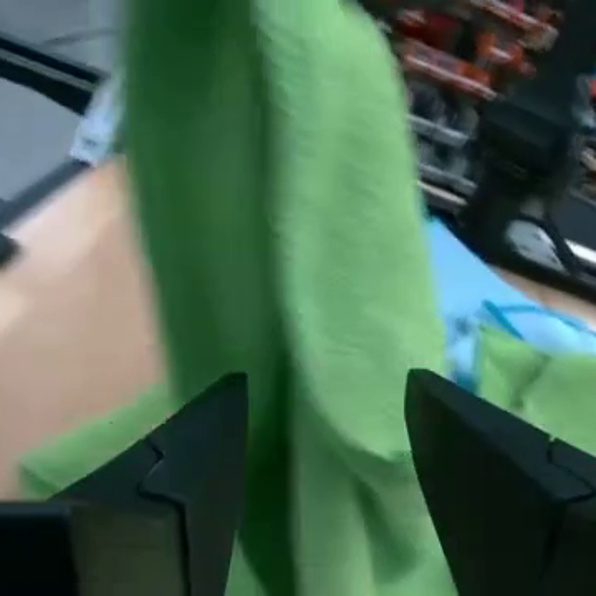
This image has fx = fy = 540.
What is the two-direction offset between the gripper axis and the green towel at pixel (229, 138)? No need to be exact. Answer in a sentence. Relative to where the gripper currently aims, the green towel at pixel (229, 138) lies 2 cm to the left and 5 cm up.
How far forward, along the gripper's axis, is the green towel at pixel (229, 138) from the tips of the jaws? No need to be exact. Answer in a sentence. The fingertips would come level with the green towel at pixel (229, 138) after a forward move of 3 cm.
